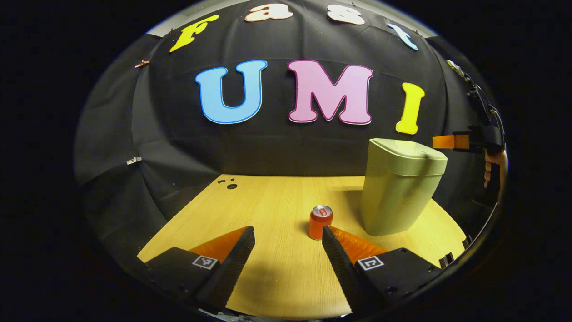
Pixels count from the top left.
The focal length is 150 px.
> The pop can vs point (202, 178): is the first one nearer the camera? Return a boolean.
True
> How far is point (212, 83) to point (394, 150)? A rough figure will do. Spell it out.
Twenty-eight inches
